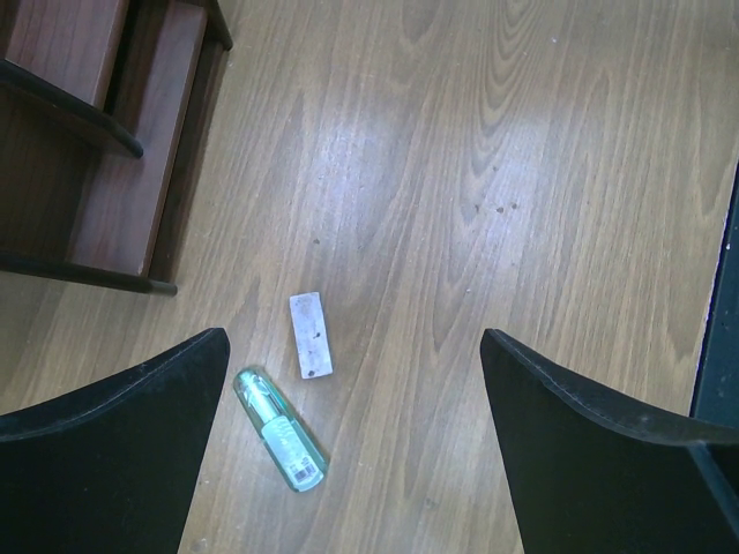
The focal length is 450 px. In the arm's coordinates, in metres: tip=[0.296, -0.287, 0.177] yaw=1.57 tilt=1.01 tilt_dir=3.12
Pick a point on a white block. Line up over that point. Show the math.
White block: at (314, 357)
Where the gripper would land: (354, 341)
Offset right in the picture ≈ -0.026 m
Offset up in the picture ≈ -0.010 m
Picture right, in the arm's axes = (cos(yaw), sin(yaw)) = (cos(1.57), sin(1.57)) = (0.001, 1.000)
Picture up, in the arm's axes = (-sin(yaw), cos(yaw)) = (-1.000, 0.001)
Move = offset right × picture right + offset up × picture up = -0.026 × (0.001, 1.000) + (-0.010) × (-1.000, 0.001) = (0.010, -0.026) m
Goal = tip + move = (0.296, -0.287) + (0.010, -0.026) = (0.306, -0.313) m
Distance to move = √(0.010² + (-0.026)²) = 0.028 m
Lined up already (within 0.02 m)? 0.028 ≥ 0.02, so no
